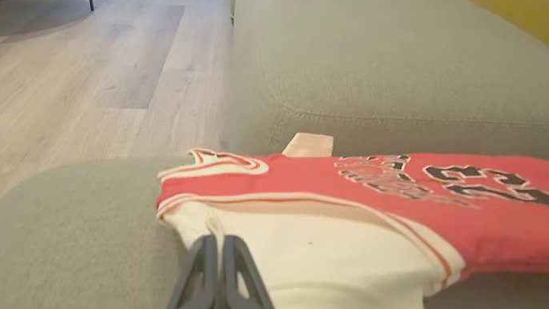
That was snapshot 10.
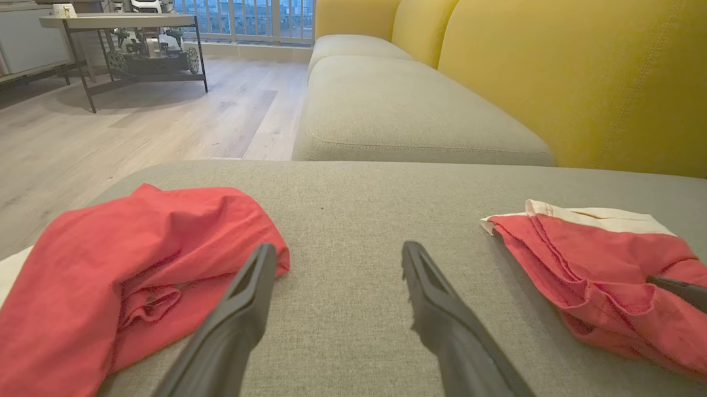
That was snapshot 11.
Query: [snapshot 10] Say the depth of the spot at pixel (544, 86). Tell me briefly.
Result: The depth of the spot at pixel (544, 86) is 622 mm.
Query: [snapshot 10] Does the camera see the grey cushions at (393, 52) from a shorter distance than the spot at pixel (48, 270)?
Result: Nope.
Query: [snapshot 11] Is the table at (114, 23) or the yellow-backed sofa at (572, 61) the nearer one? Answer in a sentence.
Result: Between the table at (114, 23) and the yellow-backed sofa at (572, 61), the lens is nearest to the yellow-backed sofa.
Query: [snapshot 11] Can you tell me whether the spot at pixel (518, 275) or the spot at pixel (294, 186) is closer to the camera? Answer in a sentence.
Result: Weighing the spot at pixel (518, 275) against the spot at pixel (294, 186) for camera distance, the nearer is the spot at pixel (518, 275).
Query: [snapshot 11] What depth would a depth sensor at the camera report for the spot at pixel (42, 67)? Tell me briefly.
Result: The spot at pixel (42, 67) sits 1723 mm from the camera.
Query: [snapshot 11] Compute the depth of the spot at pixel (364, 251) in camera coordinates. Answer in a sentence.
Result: The spot at pixel (364, 251) is at a depth of 285 mm.
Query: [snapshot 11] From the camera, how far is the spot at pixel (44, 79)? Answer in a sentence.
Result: The spot at pixel (44, 79) lies at roughly 2058 mm from the camera.
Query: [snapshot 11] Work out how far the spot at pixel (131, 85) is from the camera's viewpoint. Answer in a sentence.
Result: The distance from the camera to the spot at pixel (131, 85) is 2043 mm.
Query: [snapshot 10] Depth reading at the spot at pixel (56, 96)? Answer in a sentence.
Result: Judging by eye, the spot at pixel (56, 96) is 1148 mm from the camera.
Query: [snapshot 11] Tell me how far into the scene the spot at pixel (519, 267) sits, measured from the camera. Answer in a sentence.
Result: The estimated depth of the spot at pixel (519, 267) from the camera is 283 mm.
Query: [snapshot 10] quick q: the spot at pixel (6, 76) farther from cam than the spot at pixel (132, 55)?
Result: Nope.
